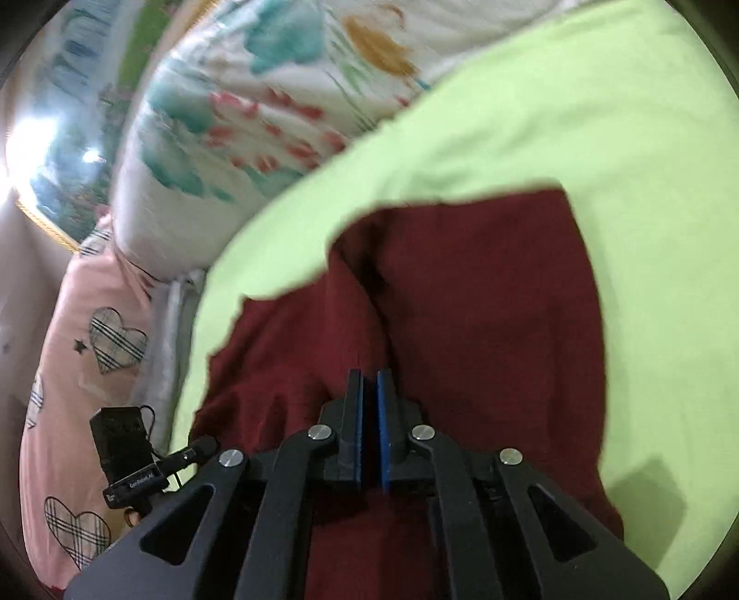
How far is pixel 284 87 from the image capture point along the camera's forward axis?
306mm

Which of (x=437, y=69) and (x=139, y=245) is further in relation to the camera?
(x=139, y=245)

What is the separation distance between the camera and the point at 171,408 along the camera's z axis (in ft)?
1.666

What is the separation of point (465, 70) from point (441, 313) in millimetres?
325

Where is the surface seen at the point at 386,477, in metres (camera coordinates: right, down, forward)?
(0.005, 0.044, 0.063)

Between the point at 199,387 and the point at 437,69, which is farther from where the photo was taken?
the point at 199,387

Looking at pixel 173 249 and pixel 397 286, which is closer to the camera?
pixel 397 286

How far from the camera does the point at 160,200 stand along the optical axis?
46.4 cm

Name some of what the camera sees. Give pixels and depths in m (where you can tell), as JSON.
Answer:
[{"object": "sweater", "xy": [485, 300], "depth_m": 0.128}, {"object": "sheet", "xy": [601, 116]}]

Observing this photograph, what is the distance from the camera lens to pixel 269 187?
45.8cm

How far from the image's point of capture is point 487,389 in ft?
0.376

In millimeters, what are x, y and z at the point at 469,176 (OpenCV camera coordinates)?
(80, -101, 196)

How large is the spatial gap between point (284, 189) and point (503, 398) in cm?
47.6

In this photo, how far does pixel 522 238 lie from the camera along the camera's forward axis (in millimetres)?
127

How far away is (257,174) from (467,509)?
1.696 feet

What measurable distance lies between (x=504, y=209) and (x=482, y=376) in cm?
9.2

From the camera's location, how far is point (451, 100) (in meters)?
0.246

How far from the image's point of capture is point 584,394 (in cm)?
8.7
